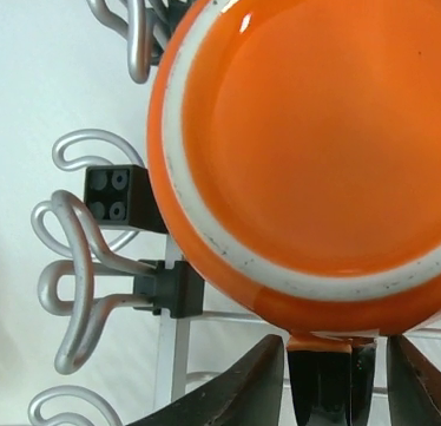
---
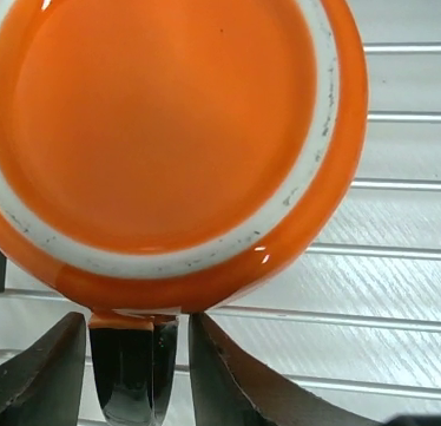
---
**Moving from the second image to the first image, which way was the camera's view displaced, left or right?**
left

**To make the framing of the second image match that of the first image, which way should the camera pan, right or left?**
left

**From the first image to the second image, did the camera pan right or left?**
right

